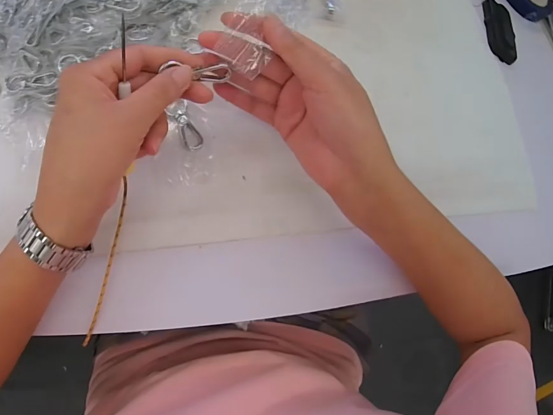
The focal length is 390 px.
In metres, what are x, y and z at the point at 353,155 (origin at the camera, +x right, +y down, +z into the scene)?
(0.055, -0.036, 0.267)

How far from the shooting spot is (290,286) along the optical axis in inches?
13.97

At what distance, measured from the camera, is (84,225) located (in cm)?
23.4

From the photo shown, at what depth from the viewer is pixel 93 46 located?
308 millimetres

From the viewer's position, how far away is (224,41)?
28.3 cm

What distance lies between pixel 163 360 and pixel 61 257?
22.9 cm

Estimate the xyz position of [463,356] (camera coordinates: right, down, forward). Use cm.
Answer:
(20.9, 14.4, 36.0)

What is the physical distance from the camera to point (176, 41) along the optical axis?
0.358m

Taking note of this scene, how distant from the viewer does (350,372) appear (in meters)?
0.493

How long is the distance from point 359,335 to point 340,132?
13.41 inches

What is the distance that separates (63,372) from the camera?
2.993 feet

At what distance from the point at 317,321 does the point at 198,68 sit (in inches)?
13.84

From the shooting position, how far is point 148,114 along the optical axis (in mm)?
248

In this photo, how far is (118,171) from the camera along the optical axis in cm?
23.9

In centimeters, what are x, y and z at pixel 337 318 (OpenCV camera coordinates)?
(8.6, 14.3, 50.2)
